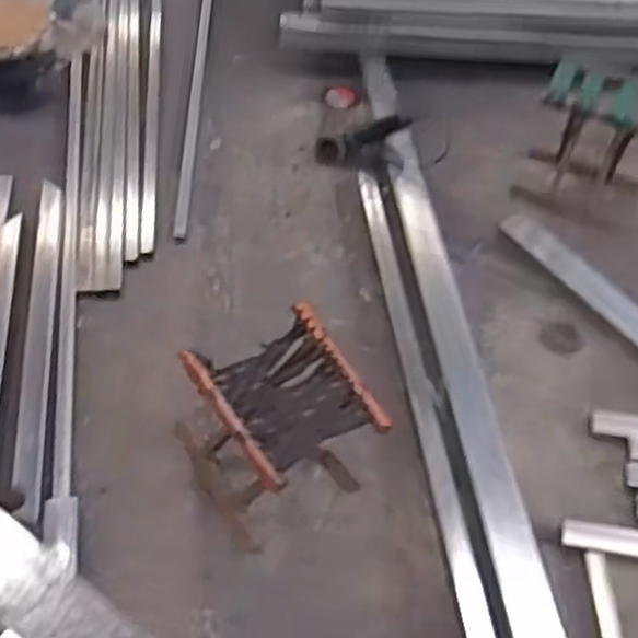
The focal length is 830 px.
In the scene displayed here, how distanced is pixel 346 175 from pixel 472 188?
0.35 metres

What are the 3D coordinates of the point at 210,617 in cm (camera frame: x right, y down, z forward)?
(-18.0, 49.3, 138.9)

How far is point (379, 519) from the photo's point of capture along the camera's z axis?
1.52 m

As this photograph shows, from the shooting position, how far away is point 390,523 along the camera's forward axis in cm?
151.6

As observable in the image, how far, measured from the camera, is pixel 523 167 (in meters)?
2.19

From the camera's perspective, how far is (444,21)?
2.36m

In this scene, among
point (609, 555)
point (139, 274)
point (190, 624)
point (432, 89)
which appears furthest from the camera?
point (432, 89)

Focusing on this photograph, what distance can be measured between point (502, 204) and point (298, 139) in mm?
565

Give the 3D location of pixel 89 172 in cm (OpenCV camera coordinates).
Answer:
(-56.3, -35.9, 200.0)

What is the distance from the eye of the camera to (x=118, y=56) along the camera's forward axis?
7.534 ft

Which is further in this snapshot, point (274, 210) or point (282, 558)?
point (274, 210)

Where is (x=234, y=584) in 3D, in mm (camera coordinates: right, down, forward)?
(-144, 452, 1431)

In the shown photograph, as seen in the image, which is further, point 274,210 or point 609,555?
point 274,210

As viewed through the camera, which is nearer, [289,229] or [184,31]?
[289,229]

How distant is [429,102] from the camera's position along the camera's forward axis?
7.925 feet

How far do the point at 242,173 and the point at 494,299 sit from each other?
0.69 metres

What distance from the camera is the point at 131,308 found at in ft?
5.84

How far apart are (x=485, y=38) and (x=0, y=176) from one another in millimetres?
1380

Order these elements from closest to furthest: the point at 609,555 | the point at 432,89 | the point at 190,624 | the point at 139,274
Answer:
the point at 190,624 → the point at 609,555 → the point at 139,274 → the point at 432,89

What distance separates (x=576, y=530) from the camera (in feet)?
5.05

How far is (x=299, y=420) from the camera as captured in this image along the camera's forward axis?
54.06 inches

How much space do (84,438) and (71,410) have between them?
6.5 centimetres

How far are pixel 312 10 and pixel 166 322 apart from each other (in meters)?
1.09
